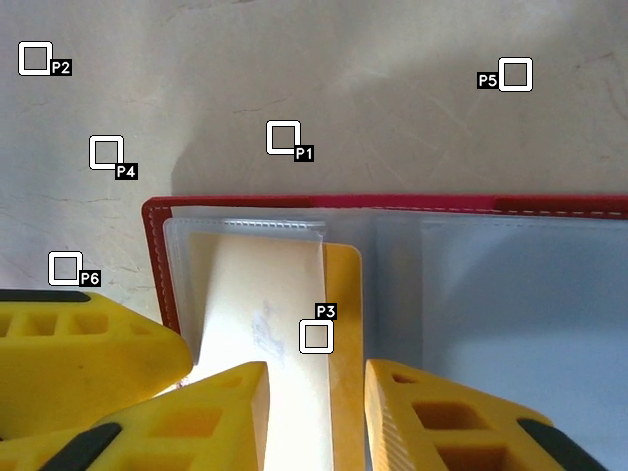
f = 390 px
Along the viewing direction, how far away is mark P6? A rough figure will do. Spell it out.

one hundred fifty-five millimetres

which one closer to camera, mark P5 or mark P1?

mark P5

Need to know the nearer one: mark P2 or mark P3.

mark P3

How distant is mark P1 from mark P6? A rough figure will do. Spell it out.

one hundred thirteen millimetres

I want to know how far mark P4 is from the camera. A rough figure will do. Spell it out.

one hundred thirty millimetres

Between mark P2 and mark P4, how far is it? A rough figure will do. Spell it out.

forty-one millimetres

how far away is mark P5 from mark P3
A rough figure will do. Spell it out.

seventy-five millimetres

